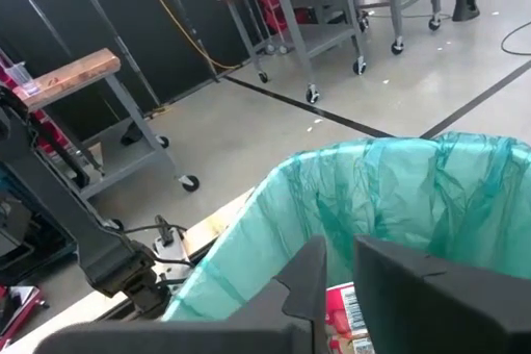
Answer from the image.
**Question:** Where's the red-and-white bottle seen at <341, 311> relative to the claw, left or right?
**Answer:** The red-and-white bottle seen at <341, 311>? right.

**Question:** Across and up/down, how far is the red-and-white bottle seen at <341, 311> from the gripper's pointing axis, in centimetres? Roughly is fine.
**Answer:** You'd move 2 centimetres to the right and 12 centimetres down.

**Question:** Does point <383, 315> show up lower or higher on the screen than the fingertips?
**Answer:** In the photo, point <383, 315> appears lower than the fingertips.

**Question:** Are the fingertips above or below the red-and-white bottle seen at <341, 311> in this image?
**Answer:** The fingertips appear above the red-and-white bottle seen at <341, 311> in the image.

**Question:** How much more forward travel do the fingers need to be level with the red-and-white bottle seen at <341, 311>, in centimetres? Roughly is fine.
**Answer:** 11 centimetres or so.

